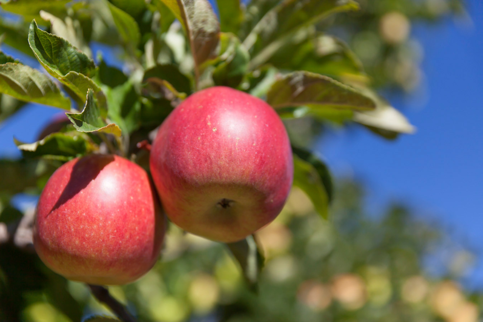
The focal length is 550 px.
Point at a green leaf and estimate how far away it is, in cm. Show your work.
Position in the image: (315, 93)
Edges: (270, 88), (373, 102)
Apparent size = √((373 - 270)² + (102 - 88)²) = 104 px
Real size ≈ 5.7 cm
Distance from the camera = focal length · real size / apparent size = 550 · 5.7 / 104 = 30.1 cm
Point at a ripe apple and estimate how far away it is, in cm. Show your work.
Position in the image: (222, 164)
Edges: (219, 86), (225, 241)
Apparent size = √((225 - 219)² + (241 - 86)²) = 155 px
Real size ≈ 7.7 cm
Distance from the camera = focal length · real size / apparent size = 550 · 7.7 / 155 = 27.3 cm
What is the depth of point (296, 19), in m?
0.347
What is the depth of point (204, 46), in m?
0.310
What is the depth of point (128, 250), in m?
0.273
